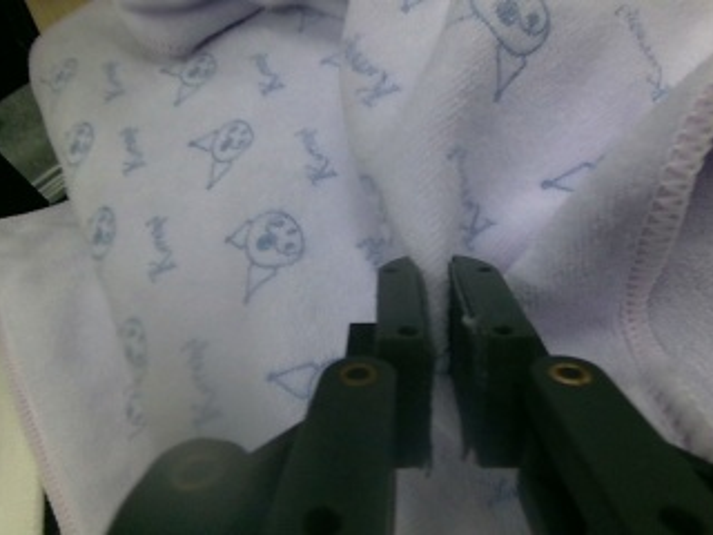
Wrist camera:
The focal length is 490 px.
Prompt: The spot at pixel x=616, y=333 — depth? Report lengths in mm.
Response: 114 mm.

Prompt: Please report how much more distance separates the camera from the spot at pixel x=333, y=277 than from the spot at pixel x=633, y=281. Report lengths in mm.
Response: 45 mm.

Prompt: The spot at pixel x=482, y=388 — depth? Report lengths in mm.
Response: 76 mm.

